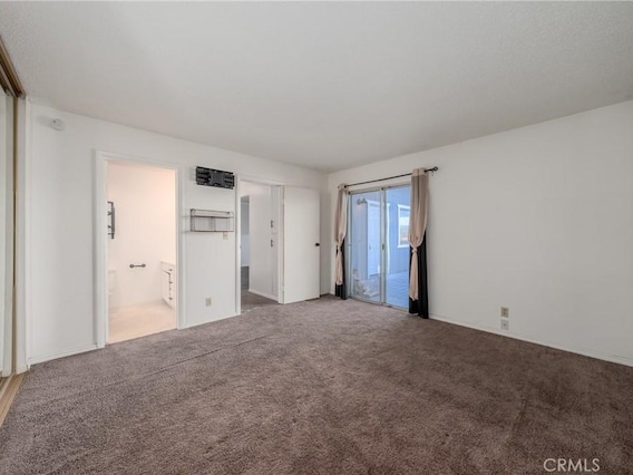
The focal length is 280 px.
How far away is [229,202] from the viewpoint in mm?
4086

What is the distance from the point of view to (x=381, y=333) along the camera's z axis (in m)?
3.33

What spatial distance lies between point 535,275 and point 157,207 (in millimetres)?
5664

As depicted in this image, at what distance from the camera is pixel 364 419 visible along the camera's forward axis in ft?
5.88

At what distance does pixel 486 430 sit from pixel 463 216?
261cm

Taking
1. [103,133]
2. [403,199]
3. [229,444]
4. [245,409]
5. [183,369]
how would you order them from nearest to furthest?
[229,444] < [245,409] < [183,369] < [103,133] < [403,199]

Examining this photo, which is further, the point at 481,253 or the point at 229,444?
the point at 481,253

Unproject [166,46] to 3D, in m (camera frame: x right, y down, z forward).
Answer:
(-0.97, -1.24, 1.86)

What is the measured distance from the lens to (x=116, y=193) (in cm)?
466

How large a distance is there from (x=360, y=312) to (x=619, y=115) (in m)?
3.56

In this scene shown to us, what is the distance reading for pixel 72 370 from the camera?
2.56m

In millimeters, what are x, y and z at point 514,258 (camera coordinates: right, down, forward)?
(2304, 240, 3179)

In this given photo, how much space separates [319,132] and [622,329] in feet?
11.8

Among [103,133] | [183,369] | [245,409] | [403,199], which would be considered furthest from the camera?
[403,199]

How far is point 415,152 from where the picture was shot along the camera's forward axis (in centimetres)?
414

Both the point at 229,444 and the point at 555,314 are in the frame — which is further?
the point at 555,314

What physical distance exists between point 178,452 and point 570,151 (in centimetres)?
412

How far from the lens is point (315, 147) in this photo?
156 inches

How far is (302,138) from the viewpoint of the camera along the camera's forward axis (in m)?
3.59

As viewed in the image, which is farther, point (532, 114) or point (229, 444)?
point (532, 114)

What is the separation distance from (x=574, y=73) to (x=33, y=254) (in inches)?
190

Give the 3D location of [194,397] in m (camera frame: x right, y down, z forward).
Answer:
(-0.89, 1.17, 2.10)

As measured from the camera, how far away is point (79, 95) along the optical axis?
8.37ft
